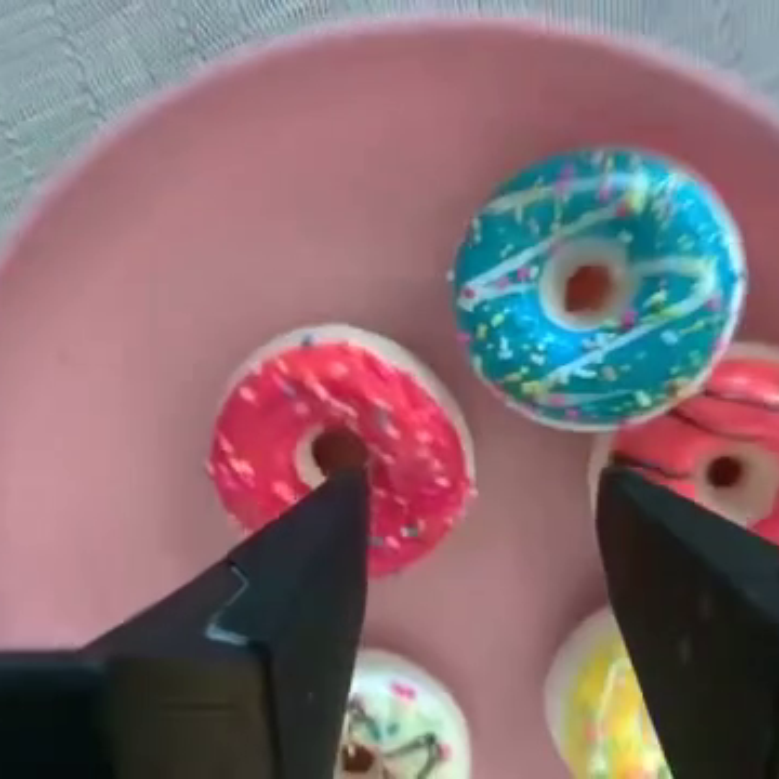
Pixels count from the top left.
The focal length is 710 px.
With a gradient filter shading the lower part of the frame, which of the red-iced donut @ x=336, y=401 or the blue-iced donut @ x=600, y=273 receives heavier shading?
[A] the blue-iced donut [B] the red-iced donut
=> B
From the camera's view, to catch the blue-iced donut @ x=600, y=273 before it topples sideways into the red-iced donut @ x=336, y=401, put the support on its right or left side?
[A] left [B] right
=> A
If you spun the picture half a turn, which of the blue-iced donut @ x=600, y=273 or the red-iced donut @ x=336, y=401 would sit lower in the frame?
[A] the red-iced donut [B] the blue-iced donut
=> B
